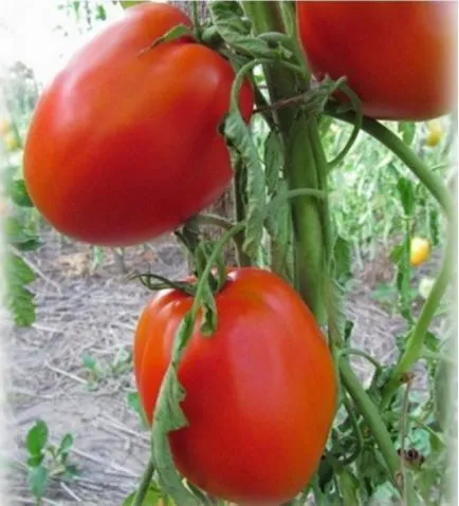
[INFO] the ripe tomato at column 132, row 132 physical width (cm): 7.9
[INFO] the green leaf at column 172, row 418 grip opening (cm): 1.2
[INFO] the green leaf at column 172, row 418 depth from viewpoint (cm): 48.5
